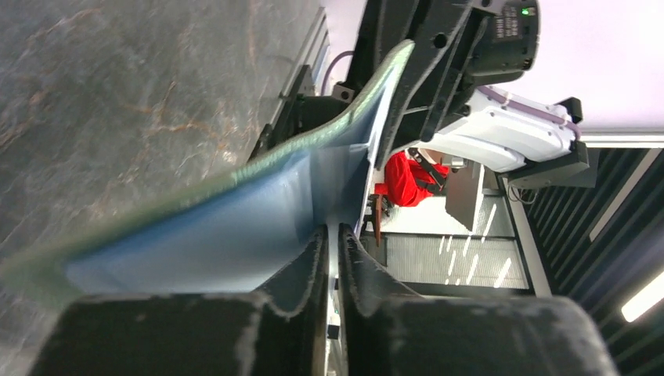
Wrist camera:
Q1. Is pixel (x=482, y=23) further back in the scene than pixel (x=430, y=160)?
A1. Nope.

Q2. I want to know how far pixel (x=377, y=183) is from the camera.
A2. About 158.6 centimeters.

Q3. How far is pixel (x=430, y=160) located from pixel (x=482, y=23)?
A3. About 131.6 centimeters.

